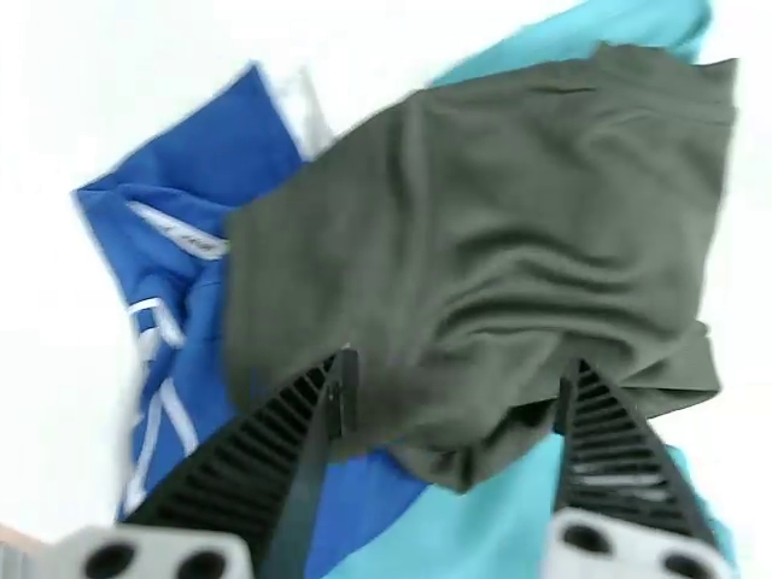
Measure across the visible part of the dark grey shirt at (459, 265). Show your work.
True span ≈ 19.9 cm
Opposite edges: (227, 260), (704, 272)
Span in pixels = √((704 - 227)² + (272 - 260)²) = 477 px
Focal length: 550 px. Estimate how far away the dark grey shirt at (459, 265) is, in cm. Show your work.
Depth = focal length · true span / span in pixels = 550 · 19.9 / 477 = 22.9 cm
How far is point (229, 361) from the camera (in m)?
0.246
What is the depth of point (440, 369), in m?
0.227
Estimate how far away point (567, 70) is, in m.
0.214
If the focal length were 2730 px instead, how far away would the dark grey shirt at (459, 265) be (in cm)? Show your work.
Depth = focal length · true span / span in pixels = 2730 · 19.9 / 477 = 113.9 cm
